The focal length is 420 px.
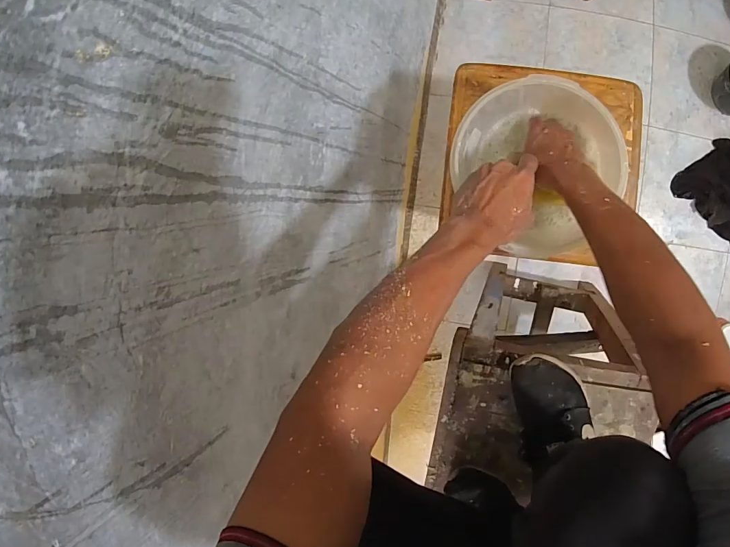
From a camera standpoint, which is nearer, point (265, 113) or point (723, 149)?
point (265, 113)

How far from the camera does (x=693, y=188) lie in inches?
41.18

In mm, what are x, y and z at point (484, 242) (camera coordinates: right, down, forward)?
(114, -29, 394)

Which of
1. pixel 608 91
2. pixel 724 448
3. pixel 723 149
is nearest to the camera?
pixel 724 448

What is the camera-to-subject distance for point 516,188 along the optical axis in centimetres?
41.6

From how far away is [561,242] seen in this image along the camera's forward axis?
1.746ft

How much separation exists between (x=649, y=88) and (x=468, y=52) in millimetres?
648

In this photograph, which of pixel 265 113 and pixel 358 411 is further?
pixel 265 113

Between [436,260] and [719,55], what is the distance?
57.01 inches

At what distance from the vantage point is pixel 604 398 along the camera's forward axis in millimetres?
578

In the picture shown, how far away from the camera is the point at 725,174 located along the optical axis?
38.34 inches

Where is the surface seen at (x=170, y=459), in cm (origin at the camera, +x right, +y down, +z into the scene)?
(-26.0, 24.1, 46.4)

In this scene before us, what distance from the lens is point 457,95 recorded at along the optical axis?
2.042 feet

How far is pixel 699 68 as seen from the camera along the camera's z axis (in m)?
0.972

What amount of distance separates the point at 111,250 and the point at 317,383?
241 mm

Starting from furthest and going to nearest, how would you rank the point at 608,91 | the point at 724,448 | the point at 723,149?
the point at 723,149, the point at 608,91, the point at 724,448

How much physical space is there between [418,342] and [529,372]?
321mm

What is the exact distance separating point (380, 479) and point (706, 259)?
4.312ft

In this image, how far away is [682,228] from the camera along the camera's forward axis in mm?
1119

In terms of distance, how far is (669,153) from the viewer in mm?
1078

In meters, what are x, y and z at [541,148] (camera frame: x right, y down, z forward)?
(0.203, -0.145, 0.443)

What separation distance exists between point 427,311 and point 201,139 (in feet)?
1.048
